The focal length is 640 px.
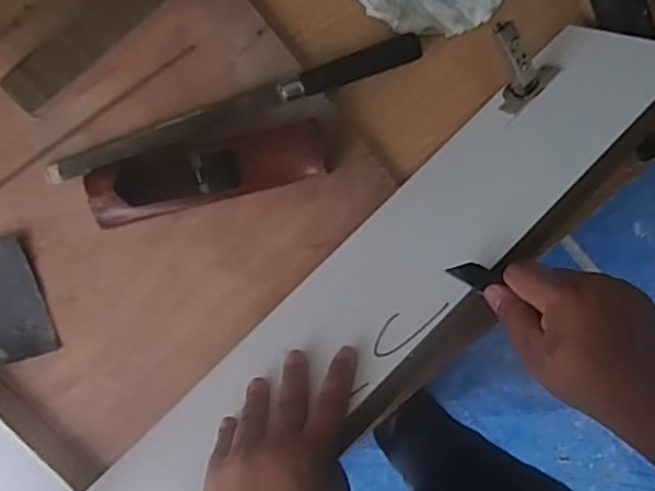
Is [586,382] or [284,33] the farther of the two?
[284,33]

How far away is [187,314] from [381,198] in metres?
0.194

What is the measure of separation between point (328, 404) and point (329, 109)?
0.265 m

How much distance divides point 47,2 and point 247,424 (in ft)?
1.262

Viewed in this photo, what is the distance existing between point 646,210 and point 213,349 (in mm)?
973

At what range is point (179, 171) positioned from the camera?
55.7 cm

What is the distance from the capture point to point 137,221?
1.880ft

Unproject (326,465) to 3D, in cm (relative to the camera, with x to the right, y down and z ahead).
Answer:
(0.1, 14.4, 42.8)

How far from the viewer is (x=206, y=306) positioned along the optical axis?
579 mm

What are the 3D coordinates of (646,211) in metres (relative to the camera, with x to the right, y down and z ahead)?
(0.638, -0.067, 1.201)

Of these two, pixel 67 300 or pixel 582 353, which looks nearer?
pixel 582 353

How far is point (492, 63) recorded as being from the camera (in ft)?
1.935

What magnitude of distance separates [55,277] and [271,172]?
7.86 inches

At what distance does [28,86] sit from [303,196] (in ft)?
0.751

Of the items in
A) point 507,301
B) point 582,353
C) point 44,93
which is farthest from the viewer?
point 44,93

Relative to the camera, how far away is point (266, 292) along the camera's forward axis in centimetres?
58.7

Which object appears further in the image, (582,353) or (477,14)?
(477,14)

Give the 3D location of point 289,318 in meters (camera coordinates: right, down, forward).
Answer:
(-0.030, 0.063, 0.562)

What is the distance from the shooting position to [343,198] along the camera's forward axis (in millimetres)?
581

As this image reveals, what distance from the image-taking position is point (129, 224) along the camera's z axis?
57.4cm

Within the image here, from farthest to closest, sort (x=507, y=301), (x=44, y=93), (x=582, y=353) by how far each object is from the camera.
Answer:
(x=44, y=93)
(x=507, y=301)
(x=582, y=353)

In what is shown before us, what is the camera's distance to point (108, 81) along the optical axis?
0.569 metres

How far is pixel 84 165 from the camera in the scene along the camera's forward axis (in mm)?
574
